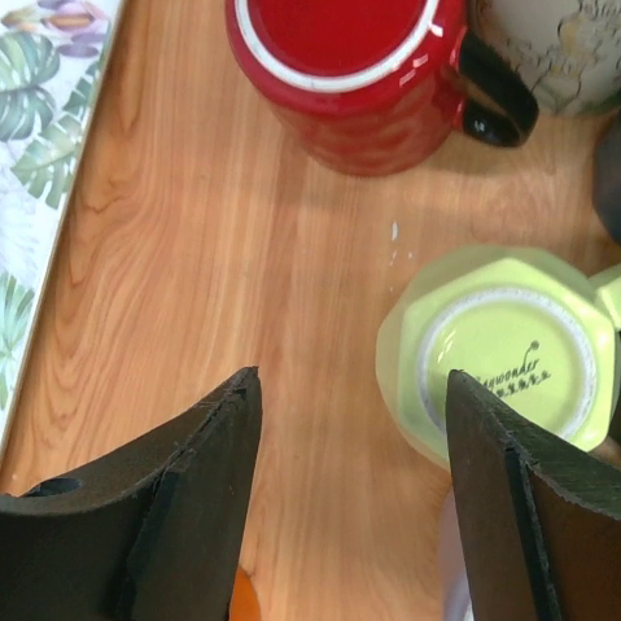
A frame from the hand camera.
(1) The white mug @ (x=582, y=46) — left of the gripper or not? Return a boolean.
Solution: False
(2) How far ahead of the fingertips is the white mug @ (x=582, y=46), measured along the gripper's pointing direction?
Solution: Approx. 10 centimeters
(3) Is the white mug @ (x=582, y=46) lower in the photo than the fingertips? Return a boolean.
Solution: False
